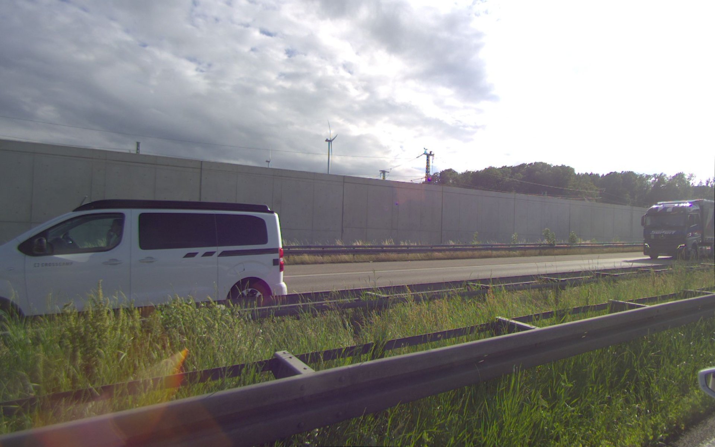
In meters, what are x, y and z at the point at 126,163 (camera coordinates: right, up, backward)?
(-13.18, 3.38, -20.68)

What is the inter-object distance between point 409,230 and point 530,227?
16.4 m

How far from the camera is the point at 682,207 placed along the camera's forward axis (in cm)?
2520

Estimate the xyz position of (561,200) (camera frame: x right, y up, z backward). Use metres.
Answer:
(23.32, 2.79, -42.47)

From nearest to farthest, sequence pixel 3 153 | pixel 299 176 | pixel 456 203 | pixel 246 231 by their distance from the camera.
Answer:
pixel 246 231 < pixel 3 153 < pixel 299 176 < pixel 456 203

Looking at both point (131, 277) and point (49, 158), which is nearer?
point (131, 277)

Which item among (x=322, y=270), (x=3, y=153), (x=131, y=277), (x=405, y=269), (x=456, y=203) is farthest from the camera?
(x=456, y=203)

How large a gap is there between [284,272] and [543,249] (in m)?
28.9

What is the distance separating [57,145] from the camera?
19.1 meters

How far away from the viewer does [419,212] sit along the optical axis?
104 feet

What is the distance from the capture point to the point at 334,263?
23.2ft

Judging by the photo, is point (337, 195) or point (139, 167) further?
point (337, 195)

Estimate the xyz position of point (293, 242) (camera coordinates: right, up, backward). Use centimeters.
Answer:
(-121, -29, -663)

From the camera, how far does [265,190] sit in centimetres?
2477

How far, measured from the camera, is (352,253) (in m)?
7.31

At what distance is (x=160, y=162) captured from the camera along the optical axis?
21.5m

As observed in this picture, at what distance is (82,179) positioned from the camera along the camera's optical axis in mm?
19675

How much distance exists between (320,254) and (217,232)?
6.17ft

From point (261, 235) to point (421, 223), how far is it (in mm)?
26313

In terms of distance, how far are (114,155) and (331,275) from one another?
1929 centimetres

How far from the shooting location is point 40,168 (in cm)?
1879

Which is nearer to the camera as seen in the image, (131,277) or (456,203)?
(131,277)

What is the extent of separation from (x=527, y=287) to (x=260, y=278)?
4.76 metres
